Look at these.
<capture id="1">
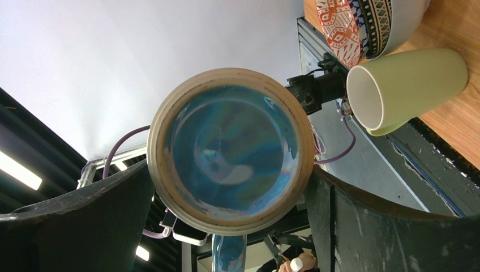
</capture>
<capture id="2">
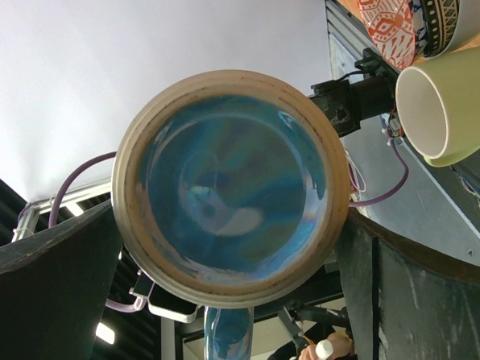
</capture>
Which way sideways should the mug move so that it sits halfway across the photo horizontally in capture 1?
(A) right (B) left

(B) left

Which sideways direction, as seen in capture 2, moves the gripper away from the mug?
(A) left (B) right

(A) left

